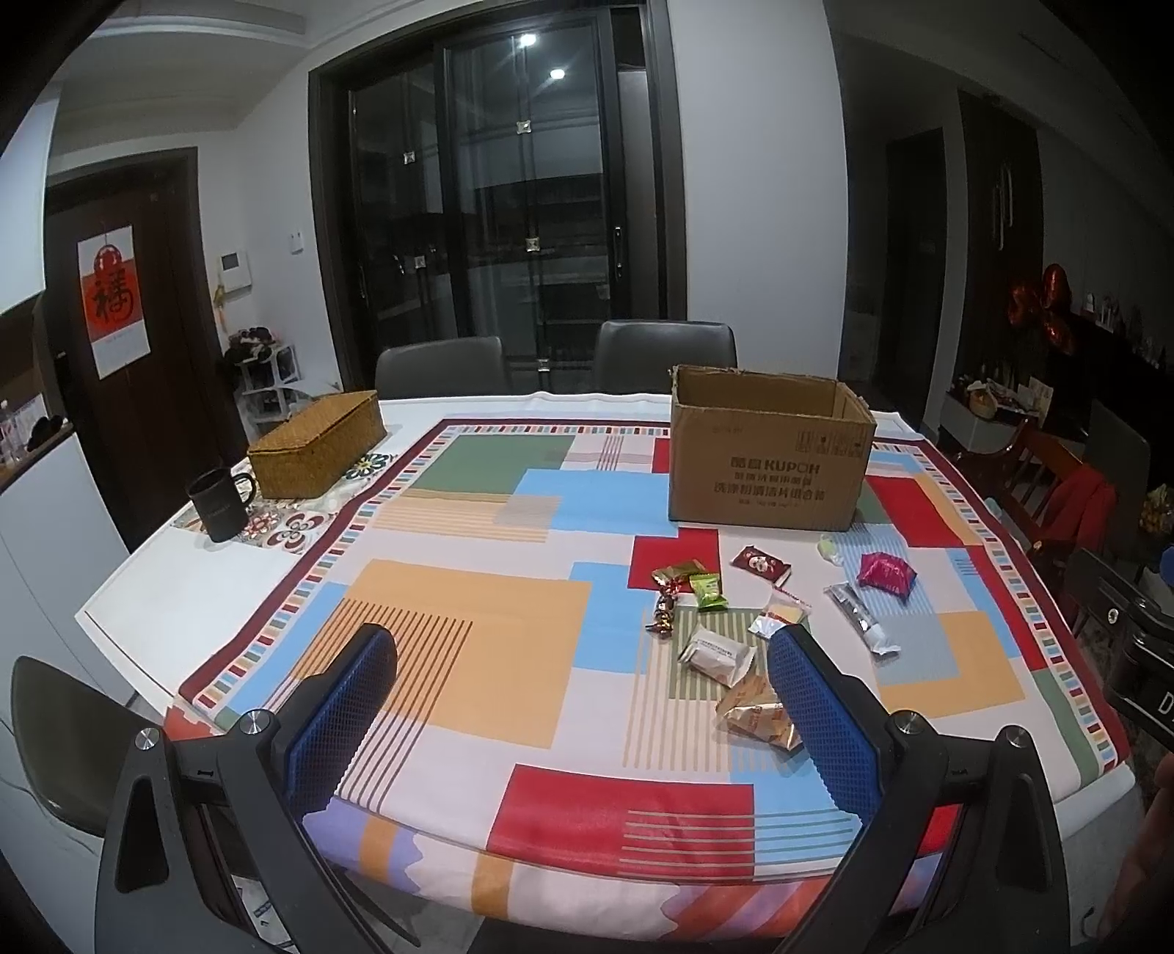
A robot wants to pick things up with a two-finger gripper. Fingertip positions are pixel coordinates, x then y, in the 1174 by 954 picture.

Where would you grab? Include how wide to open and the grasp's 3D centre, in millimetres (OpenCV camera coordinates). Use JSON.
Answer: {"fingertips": [[839, 625], [872, 608]], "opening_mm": 50, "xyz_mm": [271, 116, 375]}

